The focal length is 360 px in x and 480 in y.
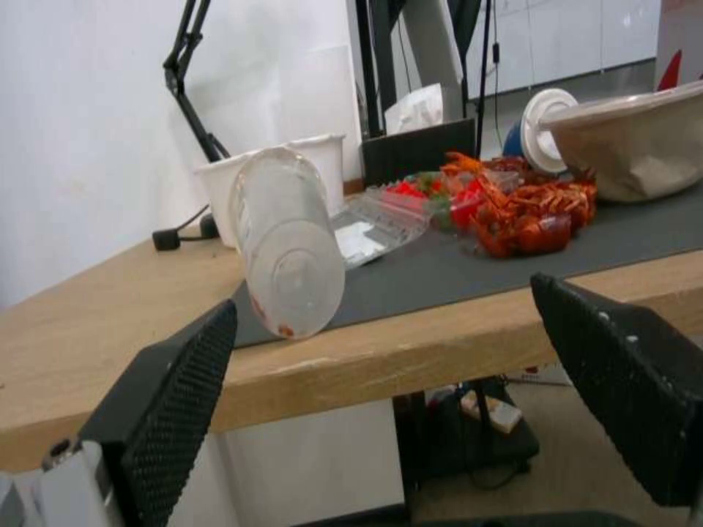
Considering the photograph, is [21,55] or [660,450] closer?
[660,450]

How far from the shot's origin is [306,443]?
38.25 inches

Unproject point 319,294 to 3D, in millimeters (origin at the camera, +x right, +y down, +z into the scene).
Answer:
(-21, 10, 213)

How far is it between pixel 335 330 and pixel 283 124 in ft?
2.096

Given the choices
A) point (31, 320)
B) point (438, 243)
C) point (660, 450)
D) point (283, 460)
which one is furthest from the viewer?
point (283, 460)

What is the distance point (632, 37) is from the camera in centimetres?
244.2

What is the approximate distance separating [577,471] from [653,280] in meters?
1.102

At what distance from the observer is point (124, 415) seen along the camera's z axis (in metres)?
0.074

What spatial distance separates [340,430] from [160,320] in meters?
0.734

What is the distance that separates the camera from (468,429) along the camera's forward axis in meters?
1.176

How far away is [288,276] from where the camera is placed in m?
0.205

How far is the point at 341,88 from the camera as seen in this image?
2.448 feet

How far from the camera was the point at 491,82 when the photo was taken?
248.1cm

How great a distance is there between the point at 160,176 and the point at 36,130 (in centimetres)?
27.7

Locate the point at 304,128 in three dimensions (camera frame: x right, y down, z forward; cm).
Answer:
(-10.8, -23.3, 76.9)

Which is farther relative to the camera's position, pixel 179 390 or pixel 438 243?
pixel 438 243

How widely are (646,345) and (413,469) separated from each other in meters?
1.111

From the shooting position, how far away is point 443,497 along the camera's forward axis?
3.546 ft

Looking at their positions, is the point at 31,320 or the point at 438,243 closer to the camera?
the point at 438,243

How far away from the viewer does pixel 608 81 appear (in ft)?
9.257

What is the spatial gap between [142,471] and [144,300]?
0.348m

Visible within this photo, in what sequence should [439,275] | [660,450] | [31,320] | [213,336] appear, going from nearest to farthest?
[660,450] < [213,336] < [439,275] < [31,320]

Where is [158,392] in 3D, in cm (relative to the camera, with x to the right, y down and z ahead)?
(-4.5, 2.0, 8.0)
